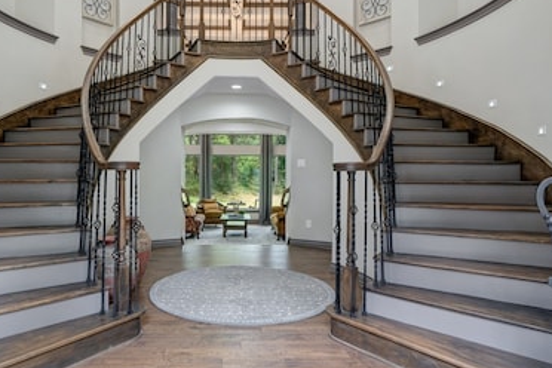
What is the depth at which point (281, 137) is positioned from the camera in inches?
462

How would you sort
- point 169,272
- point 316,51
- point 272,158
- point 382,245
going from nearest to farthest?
point 382,245, point 169,272, point 316,51, point 272,158

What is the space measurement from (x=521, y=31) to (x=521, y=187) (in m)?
1.41

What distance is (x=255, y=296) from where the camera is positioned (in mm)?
3736

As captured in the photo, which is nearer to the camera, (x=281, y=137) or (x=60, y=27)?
(x=60, y=27)

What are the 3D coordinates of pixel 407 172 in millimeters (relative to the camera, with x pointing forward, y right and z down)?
(3642, 1106, -98)

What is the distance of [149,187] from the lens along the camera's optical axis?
6293 mm

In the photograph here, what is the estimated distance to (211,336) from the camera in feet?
9.09

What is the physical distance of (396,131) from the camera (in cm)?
421

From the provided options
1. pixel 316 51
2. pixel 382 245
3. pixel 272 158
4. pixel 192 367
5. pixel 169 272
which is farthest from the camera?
pixel 272 158

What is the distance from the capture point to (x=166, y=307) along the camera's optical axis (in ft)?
10.8

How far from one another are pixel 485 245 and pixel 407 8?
3.62 metres

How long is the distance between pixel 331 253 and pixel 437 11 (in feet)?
10.7

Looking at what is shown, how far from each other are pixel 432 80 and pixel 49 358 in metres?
4.63

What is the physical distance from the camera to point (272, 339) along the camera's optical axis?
9.03 ft

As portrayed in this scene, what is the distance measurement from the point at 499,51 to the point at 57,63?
15.7 feet

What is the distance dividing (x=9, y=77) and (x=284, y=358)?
152 inches

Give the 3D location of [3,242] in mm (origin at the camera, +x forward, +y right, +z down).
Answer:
(2499, -1759, 377)

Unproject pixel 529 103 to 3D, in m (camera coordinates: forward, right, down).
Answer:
(3.67, 2.12, -0.69)

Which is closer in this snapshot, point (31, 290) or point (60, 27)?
point (31, 290)

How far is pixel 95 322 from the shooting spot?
2.45 meters

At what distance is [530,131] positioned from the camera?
12.0 ft

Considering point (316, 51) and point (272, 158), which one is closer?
point (316, 51)
